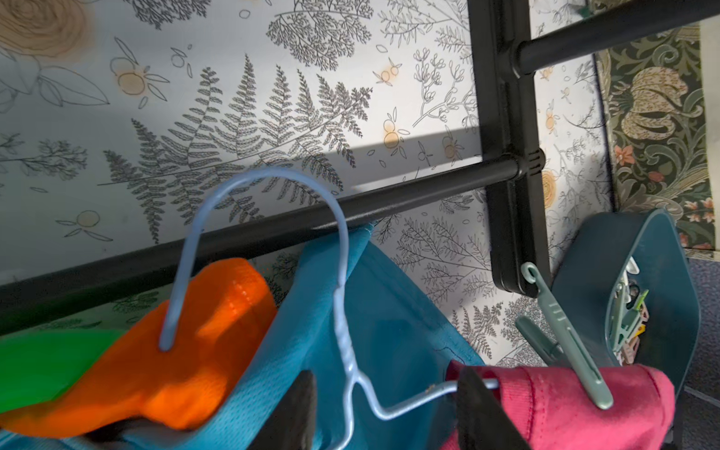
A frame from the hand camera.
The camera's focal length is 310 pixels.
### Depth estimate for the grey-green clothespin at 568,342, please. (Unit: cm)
The range from the camera to the grey-green clothespin at 568,342 is 17.3 cm.

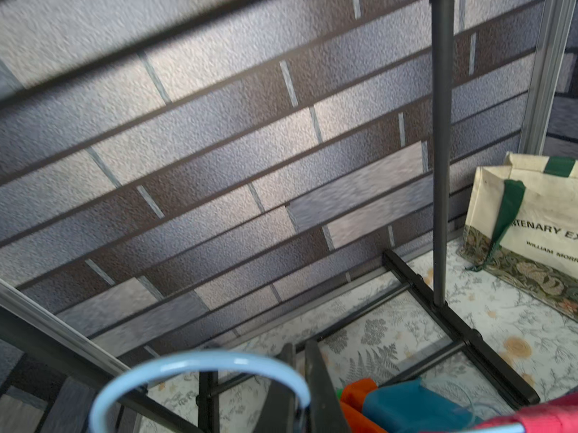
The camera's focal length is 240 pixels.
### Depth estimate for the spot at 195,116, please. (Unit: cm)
The range from the camera to the spot at 195,116 is 43.4 cm.

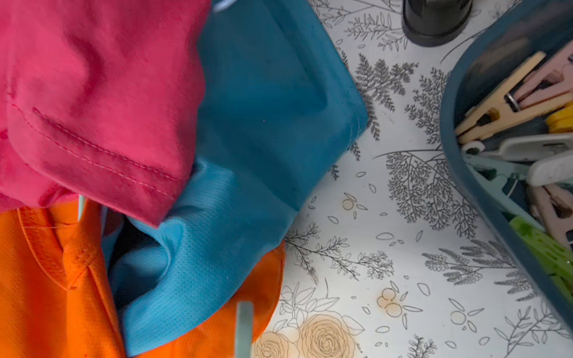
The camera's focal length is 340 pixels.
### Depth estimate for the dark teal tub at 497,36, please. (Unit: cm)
The range from the camera to the dark teal tub at 497,36 is 18.1 cm.

